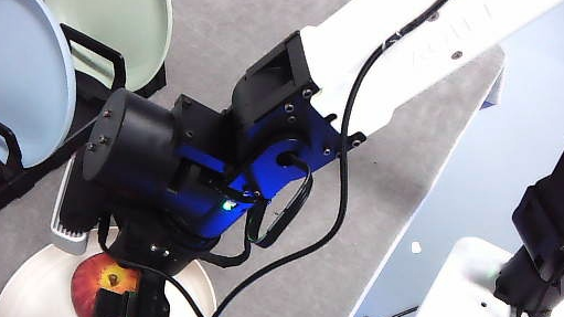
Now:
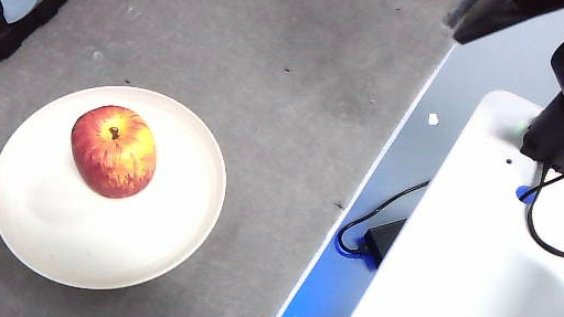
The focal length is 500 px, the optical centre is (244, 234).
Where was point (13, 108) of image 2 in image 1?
[20, 244]
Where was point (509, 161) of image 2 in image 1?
[484, 304]
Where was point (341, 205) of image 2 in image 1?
out of view
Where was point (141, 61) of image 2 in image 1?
hidden
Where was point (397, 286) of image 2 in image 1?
out of view
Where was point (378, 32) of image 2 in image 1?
[357, 182]
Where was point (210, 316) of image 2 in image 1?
out of view
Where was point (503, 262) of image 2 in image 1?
out of view
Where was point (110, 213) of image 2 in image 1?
out of view
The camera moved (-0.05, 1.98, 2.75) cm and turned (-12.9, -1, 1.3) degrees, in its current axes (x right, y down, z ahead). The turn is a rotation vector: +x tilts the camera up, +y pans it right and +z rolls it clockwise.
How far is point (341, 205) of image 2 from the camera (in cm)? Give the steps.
Same point in image 1: out of view, so can't triangulate
Estimated depth: about 47.1 cm
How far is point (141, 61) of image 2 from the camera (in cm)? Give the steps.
Same point in image 1: hidden, so can't triangulate
Estimated depth: about 52.4 cm
